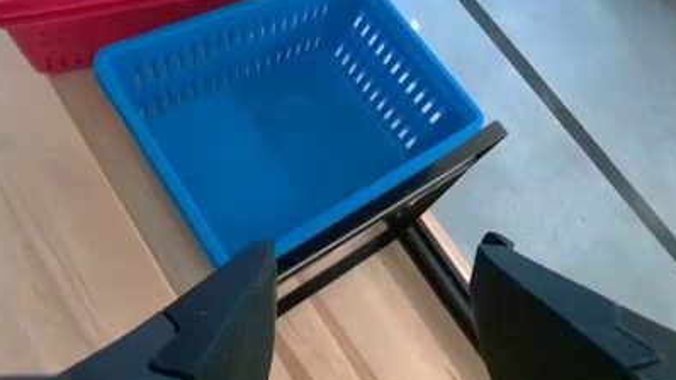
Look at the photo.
### Does the camera see the surface at column 118, row 331 at a greater distance than the surface at column 442, row 207?
Options: No | Yes
No

### For this image, determine the depth of the surface at column 439, row 12.
Options: 0.20 metres | 0.90 metres | 0.43 metres | 1.88 metres
1.88 metres

### For the log: distance between the surface at column 671, row 240 and the surface at column 510, row 90?
Options: 1.03 metres | 0.69 metres
0.69 metres

### How far do you reckon the surface at column 564, row 82 is from the surface at column 439, row 12?
Options: 0.51 metres | 0.32 metres | 0.81 metres
0.51 metres

### The surface at column 65, row 184 — depth?
Options: 0.27 metres | 0.63 metres | 0.18 metres | 0.41 metres
0.41 metres

### Let me check the distance from the surface at column 442, row 207 to the surface at column 118, row 331.
Options: 0.71 metres | 1.23 metres | 0.40 metres | 2.15 metres
1.23 metres

